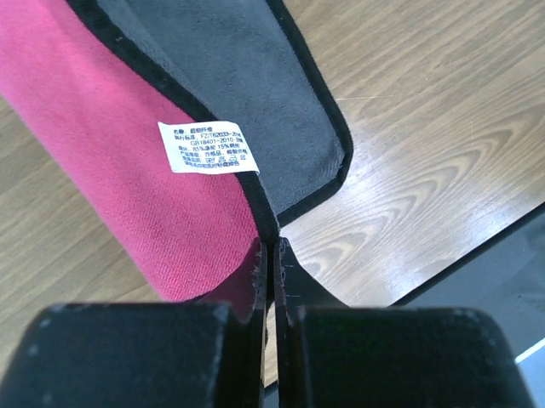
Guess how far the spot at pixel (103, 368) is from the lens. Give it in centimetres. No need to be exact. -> It's 3 centimetres away.
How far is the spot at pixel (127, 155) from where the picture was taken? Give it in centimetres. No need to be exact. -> Looks like 19 centimetres.
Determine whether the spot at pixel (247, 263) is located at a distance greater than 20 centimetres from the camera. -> no
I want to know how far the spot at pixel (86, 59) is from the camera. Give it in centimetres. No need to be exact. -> About 18 centimetres.
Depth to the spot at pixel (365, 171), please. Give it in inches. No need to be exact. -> 9 inches from the camera.
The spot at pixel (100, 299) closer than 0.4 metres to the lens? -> yes
